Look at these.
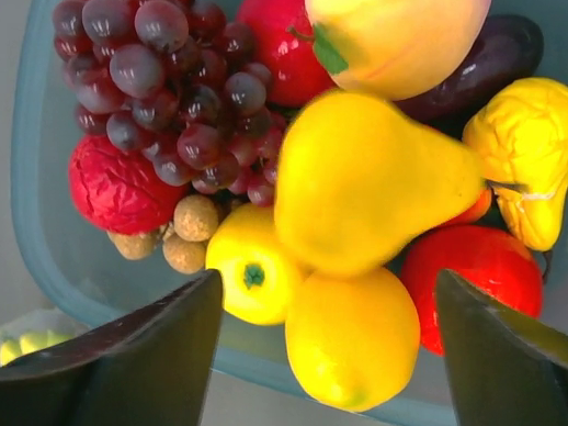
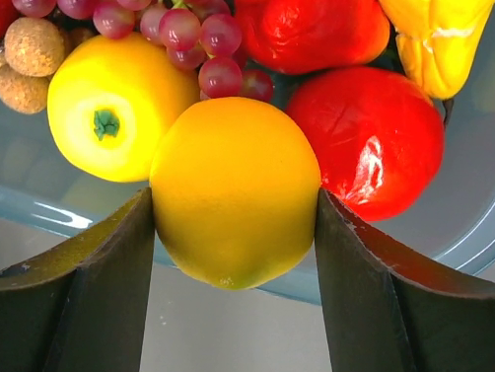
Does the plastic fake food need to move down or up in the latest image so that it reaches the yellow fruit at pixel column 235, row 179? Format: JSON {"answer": "down"}
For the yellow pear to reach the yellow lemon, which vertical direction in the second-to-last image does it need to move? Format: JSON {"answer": "down"}
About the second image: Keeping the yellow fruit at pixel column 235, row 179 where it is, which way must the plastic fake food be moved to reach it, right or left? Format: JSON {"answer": "left"}
